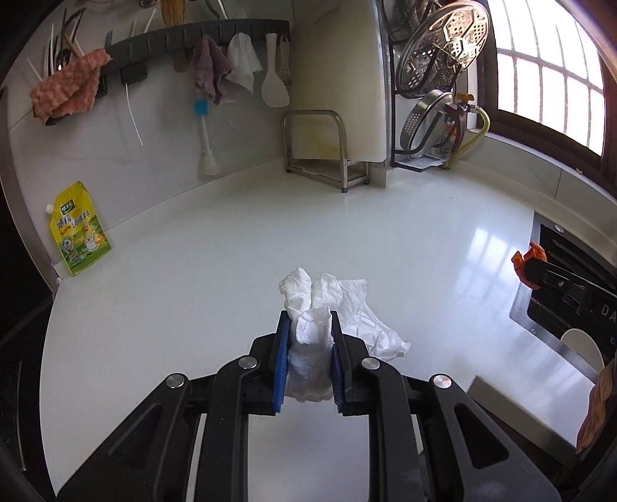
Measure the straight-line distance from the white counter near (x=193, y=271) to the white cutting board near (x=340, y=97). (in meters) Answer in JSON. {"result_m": 0.401}
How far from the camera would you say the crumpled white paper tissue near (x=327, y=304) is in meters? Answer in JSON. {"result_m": 0.122}
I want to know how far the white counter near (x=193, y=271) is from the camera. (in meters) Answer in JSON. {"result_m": 0.308}
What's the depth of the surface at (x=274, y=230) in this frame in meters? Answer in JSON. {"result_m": 0.374}
